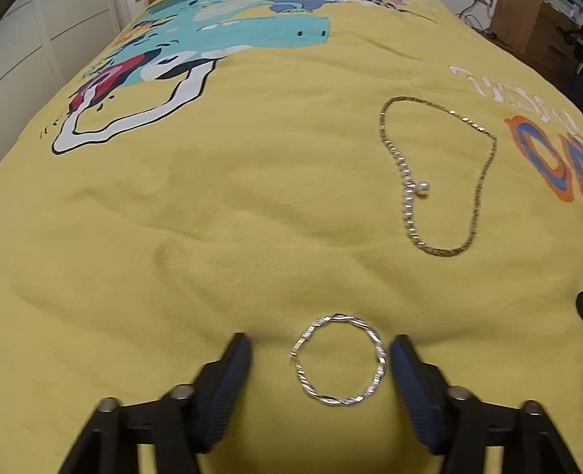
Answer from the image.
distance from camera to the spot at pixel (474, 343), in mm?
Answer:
The camera is 93 mm from the spot at pixel (474, 343).
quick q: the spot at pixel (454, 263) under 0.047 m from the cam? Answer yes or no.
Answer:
no
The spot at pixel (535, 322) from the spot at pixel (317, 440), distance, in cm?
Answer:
It comes to 12.1 cm.
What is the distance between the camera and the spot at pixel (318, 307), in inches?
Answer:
4.3 in or so.
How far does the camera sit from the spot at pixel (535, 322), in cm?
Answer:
Around 9.1 cm.
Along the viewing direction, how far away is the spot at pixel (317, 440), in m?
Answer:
Its depth is about 0.082 m.
